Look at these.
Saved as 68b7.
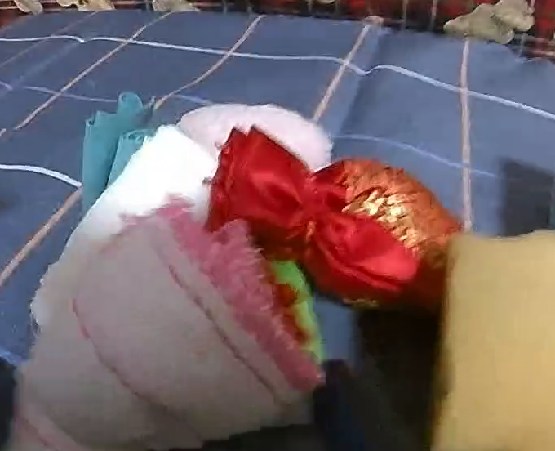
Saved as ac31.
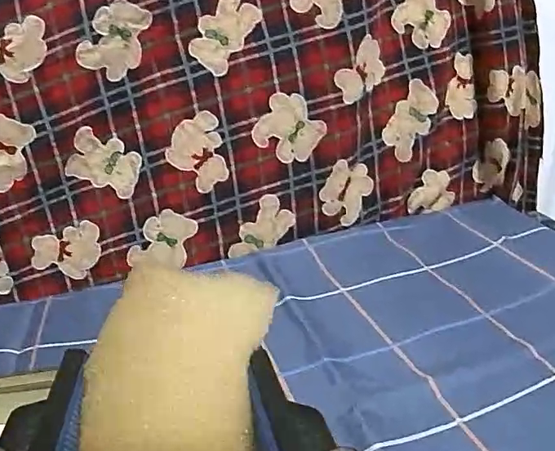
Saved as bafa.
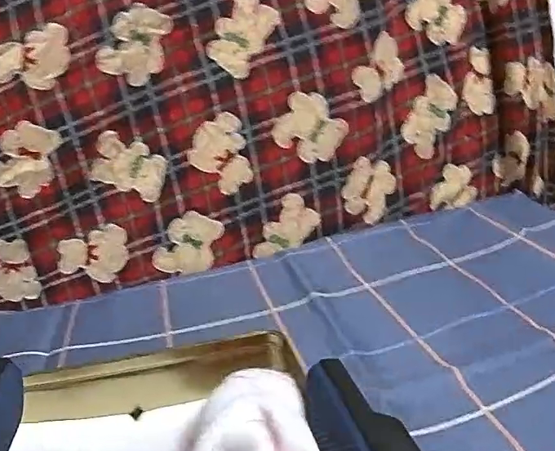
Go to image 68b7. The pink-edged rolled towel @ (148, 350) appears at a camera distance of 3.5 inches.
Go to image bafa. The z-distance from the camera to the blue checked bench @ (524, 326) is 13.5 inches.
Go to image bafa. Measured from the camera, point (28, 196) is 17.0 inches away.
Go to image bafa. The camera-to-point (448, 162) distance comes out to 22.0 inches.
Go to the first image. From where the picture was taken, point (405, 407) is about 6.0 inches away.
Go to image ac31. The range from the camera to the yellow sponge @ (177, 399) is 3.9 inches.
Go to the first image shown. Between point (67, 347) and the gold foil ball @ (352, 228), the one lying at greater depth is the gold foil ball @ (352, 228).
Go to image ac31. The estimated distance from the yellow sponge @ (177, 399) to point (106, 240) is 15.9 inches.
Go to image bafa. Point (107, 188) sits 18.2 inches from the camera.
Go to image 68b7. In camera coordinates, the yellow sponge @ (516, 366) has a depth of 3.9 inches.
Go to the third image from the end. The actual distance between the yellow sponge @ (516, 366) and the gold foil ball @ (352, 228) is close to 2.7 inches.
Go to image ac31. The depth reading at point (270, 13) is 17.8 inches.
